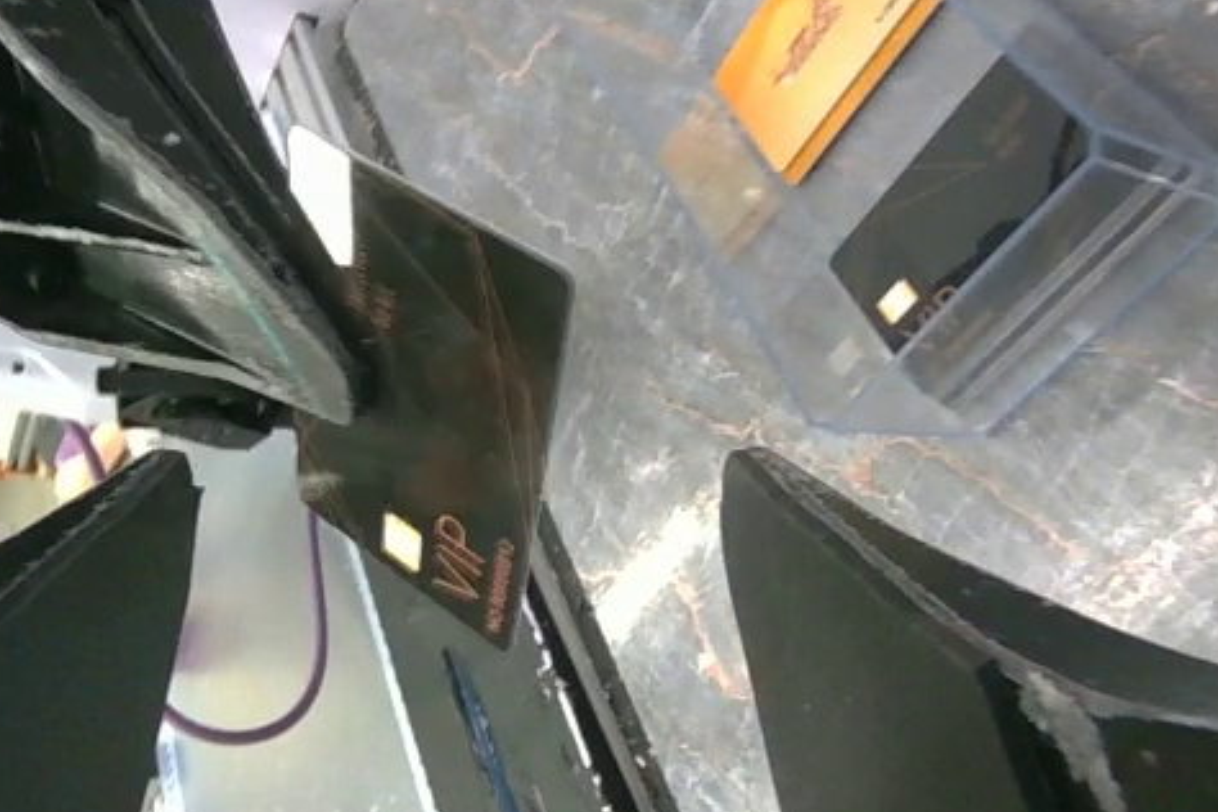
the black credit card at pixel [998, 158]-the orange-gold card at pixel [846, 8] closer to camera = black credit card
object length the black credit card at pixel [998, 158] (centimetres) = 7.9
